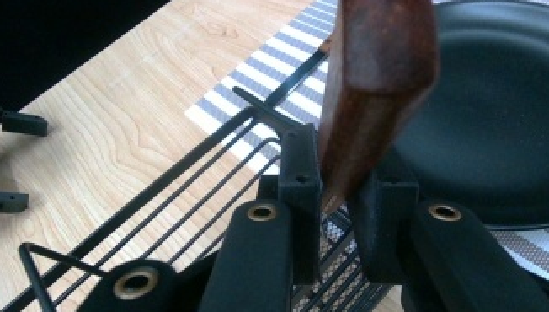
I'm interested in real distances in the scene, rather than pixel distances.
I'm wondering how far pixel (x=152, y=86) is from pixel (x=315, y=105).
About 7.7 inches.

Which is at less depth: pixel (x=90, y=81) or pixel (x=282, y=41)?
Pixel (x=282, y=41).

I need the actual distance from pixel (x=477, y=9) to pixel (x=90, y=81), not the on-screen one.
About 16.9 inches.

Between pixel (x=501, y=174) and pixel (x=477, y=9), which is further from where the shot was taken?
Pixel (x=477, y=9).

Does pixel (x=315, y=105) fall at a range of less than 5 inches from the camera?
No.

Tell me which of pixel (x=457, y=182) and pixel (x=152, y=86) is more distant from the lens.
Pixel (x=152, y=86).

